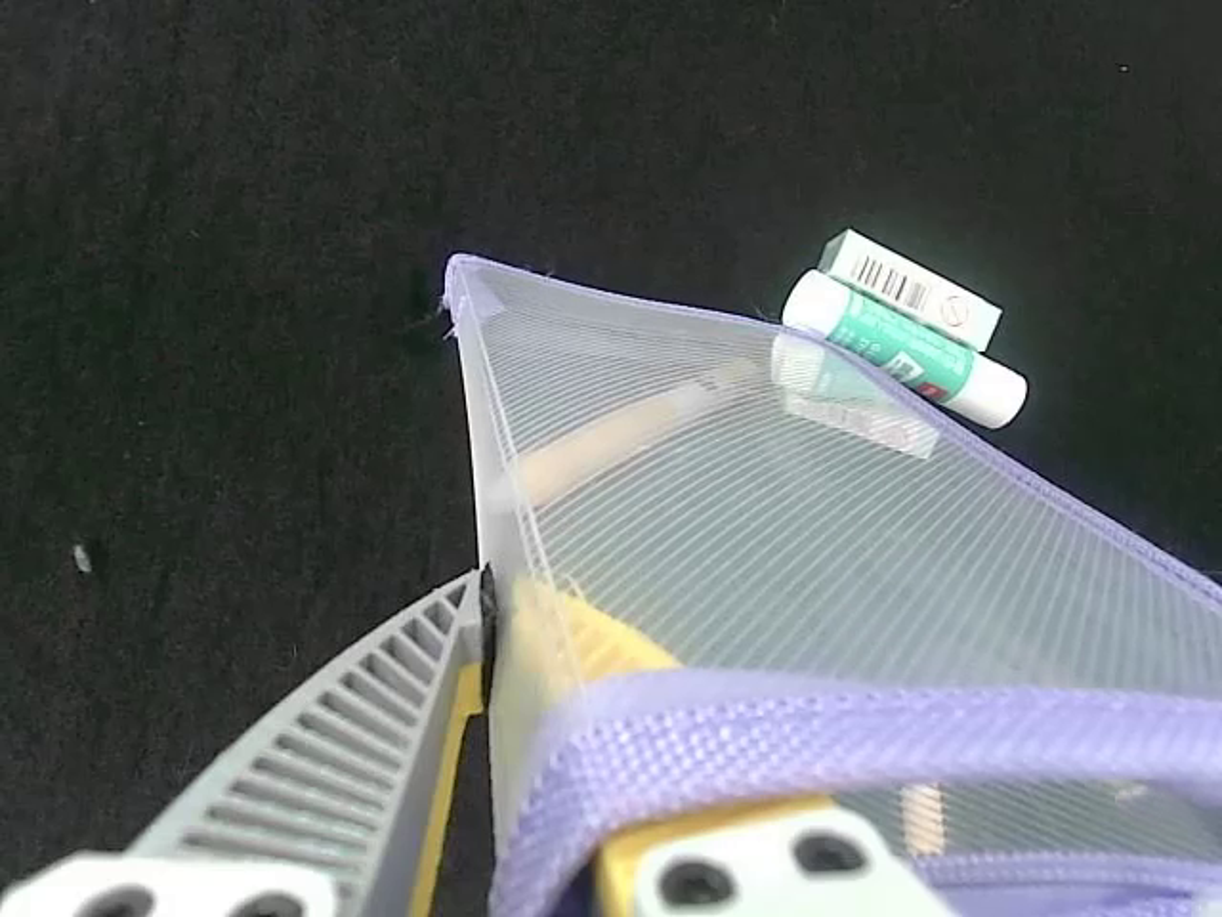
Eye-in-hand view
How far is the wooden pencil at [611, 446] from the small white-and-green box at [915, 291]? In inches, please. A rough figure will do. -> 5 inches.
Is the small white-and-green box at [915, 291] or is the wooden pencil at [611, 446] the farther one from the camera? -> The small white-and-green box.
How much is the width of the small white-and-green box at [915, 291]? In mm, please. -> 16 millimetres.
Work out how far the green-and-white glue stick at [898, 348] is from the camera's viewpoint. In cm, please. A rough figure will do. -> 29 centimetres.
